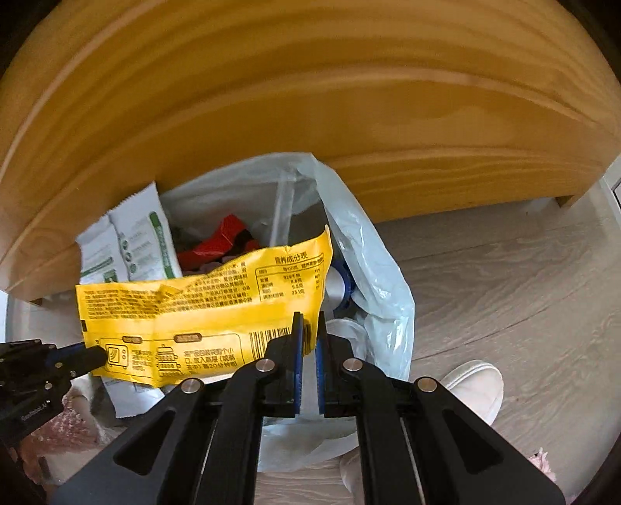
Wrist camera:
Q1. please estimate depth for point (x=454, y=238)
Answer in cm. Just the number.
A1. 32.8

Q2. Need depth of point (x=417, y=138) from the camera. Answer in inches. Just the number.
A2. 6.5

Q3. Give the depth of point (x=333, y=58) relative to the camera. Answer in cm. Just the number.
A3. 10.1

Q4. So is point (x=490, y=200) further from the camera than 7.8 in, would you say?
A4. yes

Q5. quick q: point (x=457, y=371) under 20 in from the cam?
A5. yes

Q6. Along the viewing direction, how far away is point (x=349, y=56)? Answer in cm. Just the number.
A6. 10.0

